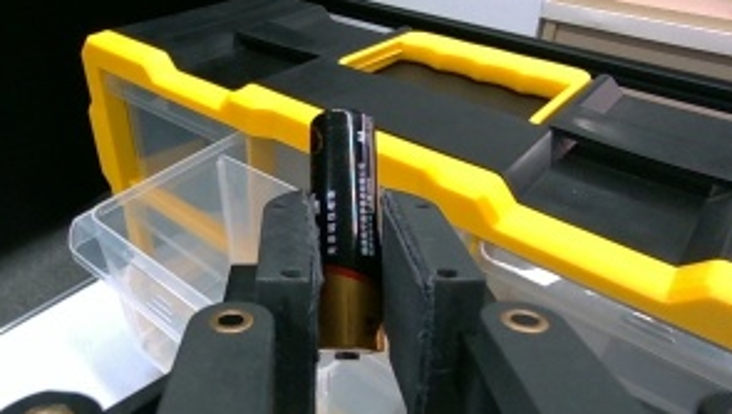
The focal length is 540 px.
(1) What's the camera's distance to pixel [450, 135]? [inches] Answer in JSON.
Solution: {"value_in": 8.7}
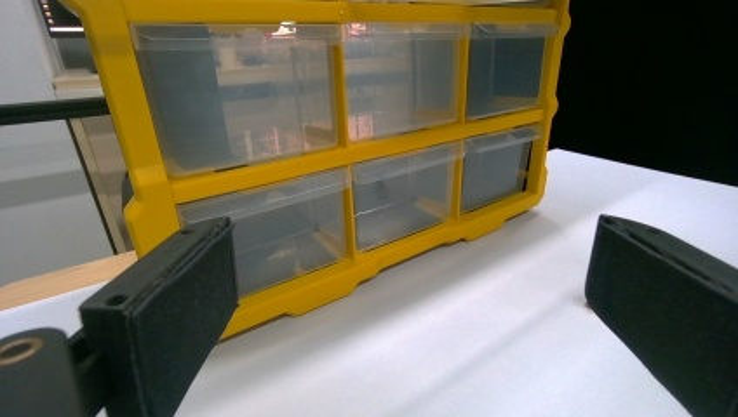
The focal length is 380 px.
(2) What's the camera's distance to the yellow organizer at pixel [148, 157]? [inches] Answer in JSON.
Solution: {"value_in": 7.8}
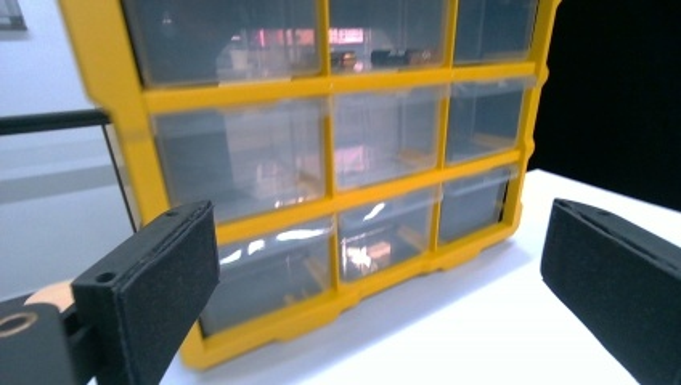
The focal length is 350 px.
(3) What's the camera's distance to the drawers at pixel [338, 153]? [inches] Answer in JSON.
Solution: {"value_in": 11.0}
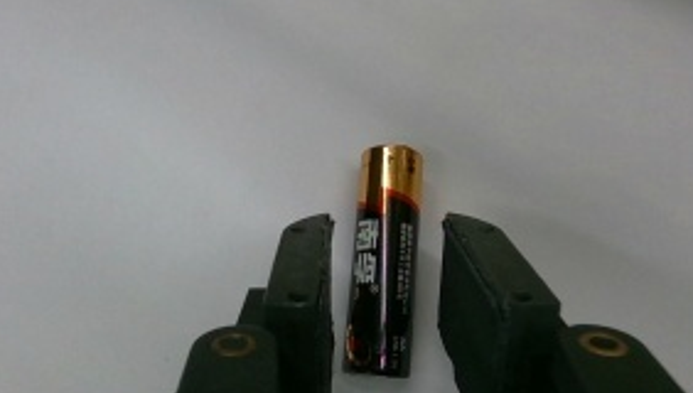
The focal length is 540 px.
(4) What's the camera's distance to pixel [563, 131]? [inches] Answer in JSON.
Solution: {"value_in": 5.1}
